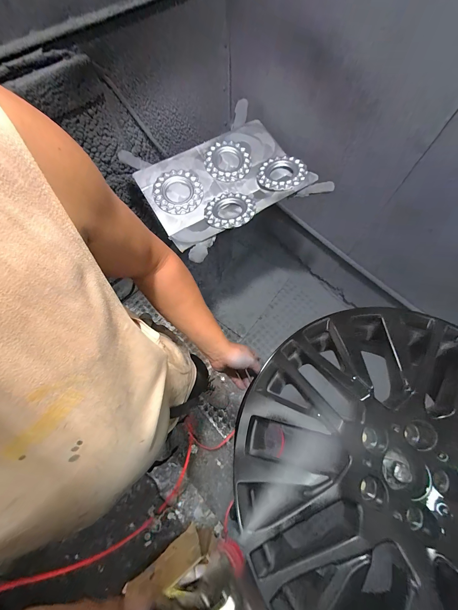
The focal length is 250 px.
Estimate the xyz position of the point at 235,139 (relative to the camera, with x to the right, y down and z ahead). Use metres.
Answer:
(0.023, -0.633, 0.945)

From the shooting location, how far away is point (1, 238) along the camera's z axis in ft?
0.510

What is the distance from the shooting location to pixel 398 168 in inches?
34.05

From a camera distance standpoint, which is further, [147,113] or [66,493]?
[147,113]

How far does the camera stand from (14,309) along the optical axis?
0.534 feet

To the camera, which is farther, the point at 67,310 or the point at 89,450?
the point at 89,450

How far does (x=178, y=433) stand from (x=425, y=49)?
5.130ft

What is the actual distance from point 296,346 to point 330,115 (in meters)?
1.151

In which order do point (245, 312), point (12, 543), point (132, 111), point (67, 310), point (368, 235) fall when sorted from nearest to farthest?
1. point (67, 310)
2. point (12, 543)
3. point (132, 111)
4. point (368, 235)
5. point (245, 312)

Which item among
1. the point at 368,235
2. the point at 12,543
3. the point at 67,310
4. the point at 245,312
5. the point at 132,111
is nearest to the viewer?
the point at 67,310

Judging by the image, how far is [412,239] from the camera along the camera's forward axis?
994 mm

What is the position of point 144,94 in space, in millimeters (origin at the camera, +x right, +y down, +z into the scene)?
(-315, -788, 927)

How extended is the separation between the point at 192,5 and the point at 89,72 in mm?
490

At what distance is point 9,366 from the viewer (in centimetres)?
16.8

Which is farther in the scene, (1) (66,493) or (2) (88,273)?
(1) (66,493)

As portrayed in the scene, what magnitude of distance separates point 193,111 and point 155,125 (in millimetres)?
240

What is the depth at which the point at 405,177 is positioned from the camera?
87.2 cm

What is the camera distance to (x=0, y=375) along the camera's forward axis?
16.5cm

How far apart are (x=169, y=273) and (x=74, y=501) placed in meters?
0.314

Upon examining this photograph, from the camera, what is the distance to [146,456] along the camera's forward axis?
1.079 feet

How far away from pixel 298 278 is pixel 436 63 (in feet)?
3.544

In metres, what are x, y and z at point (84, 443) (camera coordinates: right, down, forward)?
(-0.139, 0.133, 0.237)

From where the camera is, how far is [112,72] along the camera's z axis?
0.806m
